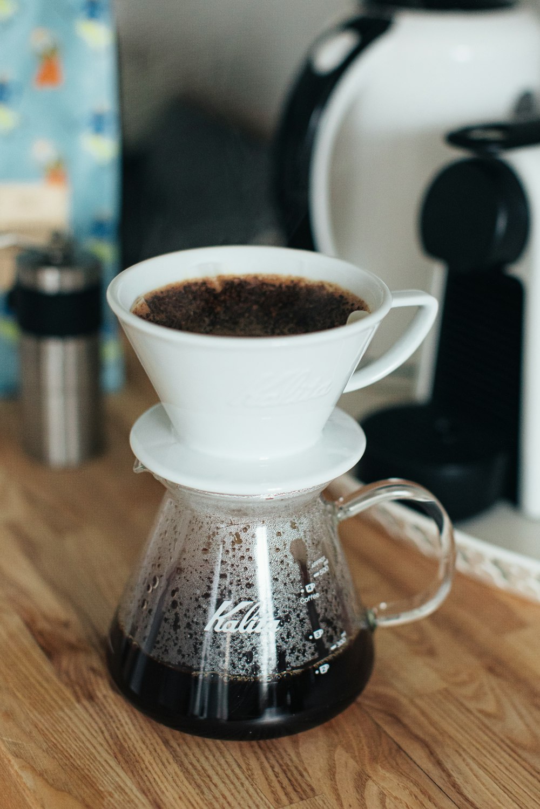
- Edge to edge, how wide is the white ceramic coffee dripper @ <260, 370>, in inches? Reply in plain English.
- The real width of the white ceramic coffee dripper @ <260, 370> is roughly 4.5 in.
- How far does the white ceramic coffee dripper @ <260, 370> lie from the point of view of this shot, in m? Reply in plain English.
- The white ceramic coffee dripper @ <260, 370> sits 0.533 m from the camera.
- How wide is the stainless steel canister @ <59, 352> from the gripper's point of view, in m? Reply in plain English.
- From the image, the width of the stainless steel canister @ <59, 352> is estimated at 0.047 m.
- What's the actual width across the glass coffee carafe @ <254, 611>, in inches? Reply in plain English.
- For the glass coffee carafe @ <254, 611>, the width is 6.5 in.
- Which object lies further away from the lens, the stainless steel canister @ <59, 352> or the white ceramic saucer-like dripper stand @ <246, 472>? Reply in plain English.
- Out of the stainless steel canister @ <59, 352> and the white ceramic saucer-like dripper stand @ <246, 472>, the one further from the camera is the stainless steel canister.
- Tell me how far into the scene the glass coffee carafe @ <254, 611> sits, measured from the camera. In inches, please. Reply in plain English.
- Seen from the camera, the glass coffee carafe @ <254, 611> lies at a depth of 22.9 in.
